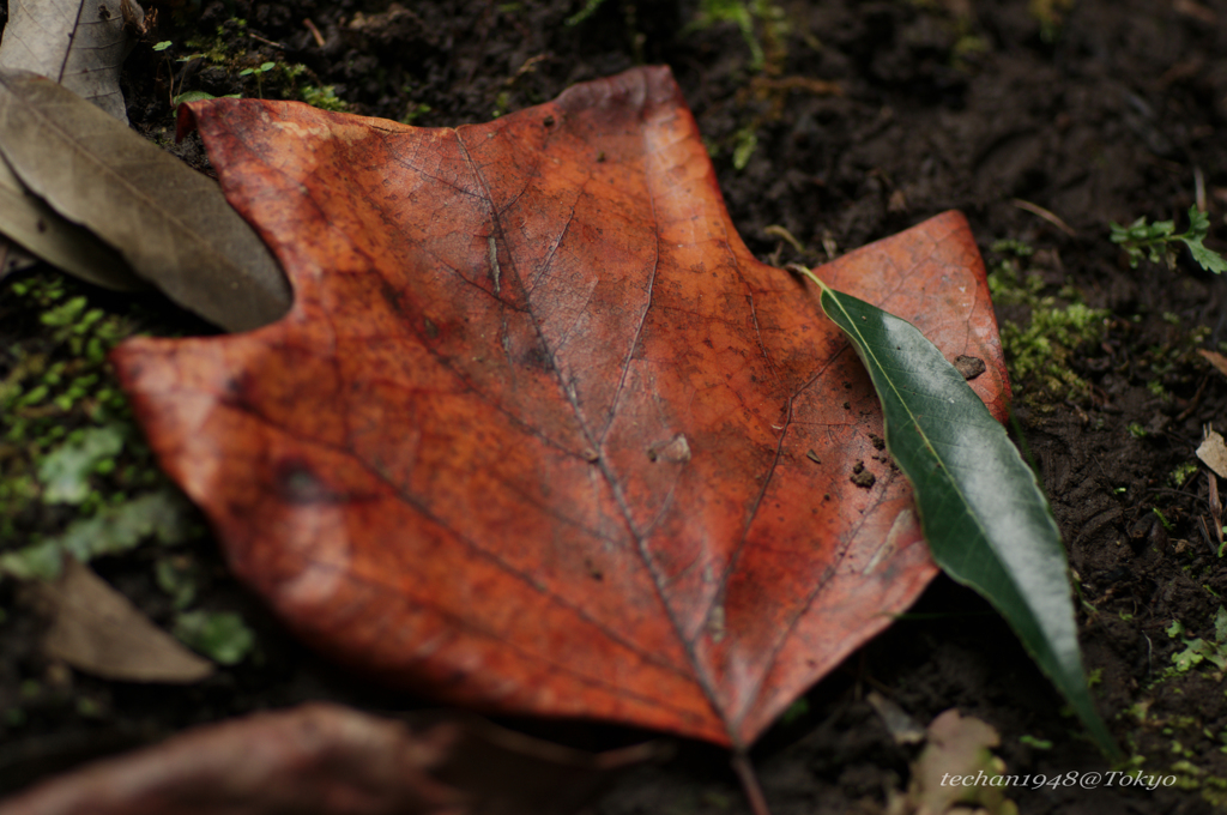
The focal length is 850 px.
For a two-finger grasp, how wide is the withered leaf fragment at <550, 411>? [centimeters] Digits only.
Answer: 11.8
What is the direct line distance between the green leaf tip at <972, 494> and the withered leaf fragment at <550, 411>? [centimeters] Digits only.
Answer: 6.3
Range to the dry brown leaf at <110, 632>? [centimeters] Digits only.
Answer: 10.6
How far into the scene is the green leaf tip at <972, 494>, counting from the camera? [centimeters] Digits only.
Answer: 12.5
